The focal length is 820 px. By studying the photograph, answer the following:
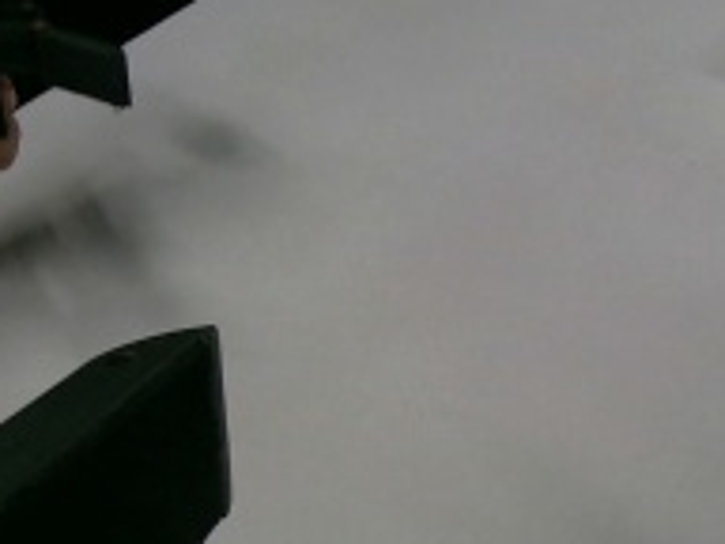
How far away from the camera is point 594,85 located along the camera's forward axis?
326 mm

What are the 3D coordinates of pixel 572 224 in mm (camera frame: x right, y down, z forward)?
(72, -16, 276)

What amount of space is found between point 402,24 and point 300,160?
10.6cm

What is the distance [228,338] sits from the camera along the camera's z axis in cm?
31.9

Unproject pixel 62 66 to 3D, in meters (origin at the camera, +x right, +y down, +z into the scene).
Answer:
(-0.119, -0.084, 0.370)

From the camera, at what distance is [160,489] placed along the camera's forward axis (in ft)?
0.277

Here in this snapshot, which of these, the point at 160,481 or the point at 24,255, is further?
the point at 24,255

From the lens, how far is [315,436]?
0.870 feet

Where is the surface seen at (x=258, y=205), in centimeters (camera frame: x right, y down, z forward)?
(-4.3, -2.9, 37.4)

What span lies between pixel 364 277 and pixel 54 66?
164 mm

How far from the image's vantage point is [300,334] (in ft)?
0.990

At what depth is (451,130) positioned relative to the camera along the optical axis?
1.144ft

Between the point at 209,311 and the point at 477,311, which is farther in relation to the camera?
the point at 209,311

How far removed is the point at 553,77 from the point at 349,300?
13.2 cm

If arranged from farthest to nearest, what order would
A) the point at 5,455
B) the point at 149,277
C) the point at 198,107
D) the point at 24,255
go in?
1. the point at 198,107
2. the point at 24,255
3. the point at 149,277
4. the point at 5,455

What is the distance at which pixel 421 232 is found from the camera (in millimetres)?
311

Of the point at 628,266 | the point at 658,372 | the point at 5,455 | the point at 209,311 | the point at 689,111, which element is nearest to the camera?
the point at 5,455

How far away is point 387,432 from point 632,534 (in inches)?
3.34

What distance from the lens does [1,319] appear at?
400mm

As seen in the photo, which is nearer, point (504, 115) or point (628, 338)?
point (628, 338)

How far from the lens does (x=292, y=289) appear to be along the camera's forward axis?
322mm

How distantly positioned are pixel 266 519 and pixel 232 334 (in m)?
0.087

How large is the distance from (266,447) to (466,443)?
70 millimetres
